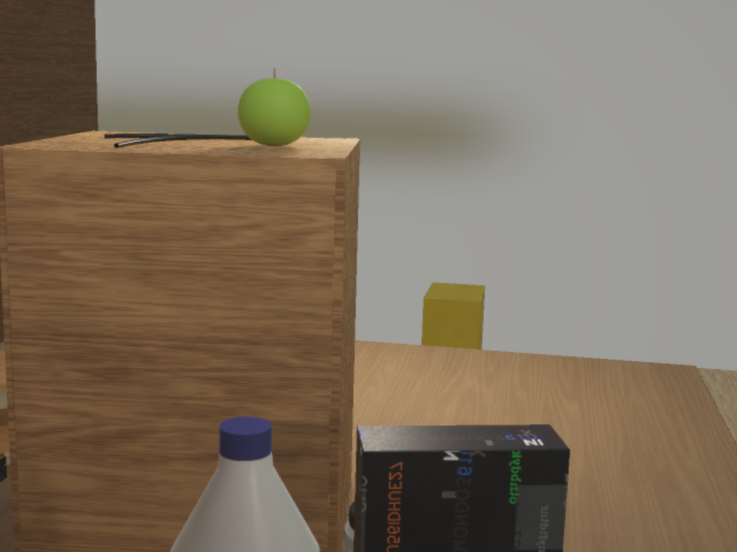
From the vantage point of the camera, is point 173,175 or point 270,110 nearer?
point 173,175

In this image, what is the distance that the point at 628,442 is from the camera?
1.421 meters

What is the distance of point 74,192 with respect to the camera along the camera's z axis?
0.909 metres

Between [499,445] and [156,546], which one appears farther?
[156,546]

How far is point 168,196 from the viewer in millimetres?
906

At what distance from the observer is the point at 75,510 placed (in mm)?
973

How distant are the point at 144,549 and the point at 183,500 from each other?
67 millimetres

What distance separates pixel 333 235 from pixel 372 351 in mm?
964

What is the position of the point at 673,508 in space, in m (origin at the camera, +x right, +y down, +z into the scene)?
(0.374, 0.286, 1.201)

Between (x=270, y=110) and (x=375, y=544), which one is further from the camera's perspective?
(x=270, y=110)

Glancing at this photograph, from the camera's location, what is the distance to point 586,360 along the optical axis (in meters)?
1.833

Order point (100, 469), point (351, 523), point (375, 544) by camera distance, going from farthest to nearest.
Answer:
point (100, 469) > point (351, 523) > point (375, 544)

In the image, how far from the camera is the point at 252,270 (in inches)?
36.11

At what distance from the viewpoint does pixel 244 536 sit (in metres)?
0.544

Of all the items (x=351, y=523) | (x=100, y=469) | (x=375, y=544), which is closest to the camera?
(x=375, y=544)

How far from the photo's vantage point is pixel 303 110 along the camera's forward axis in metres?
1.005

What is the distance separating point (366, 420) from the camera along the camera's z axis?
4.857ft

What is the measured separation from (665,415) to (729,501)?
32.0 centimetres

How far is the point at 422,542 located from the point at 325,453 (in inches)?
7.87

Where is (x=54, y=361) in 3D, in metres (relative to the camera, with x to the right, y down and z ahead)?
(-0.302, 0.083, 0.942)

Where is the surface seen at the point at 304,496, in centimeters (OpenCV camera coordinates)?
(-6.3, 21.6, 96.0)

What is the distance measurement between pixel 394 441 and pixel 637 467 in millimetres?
664

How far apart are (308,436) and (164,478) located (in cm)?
15.0
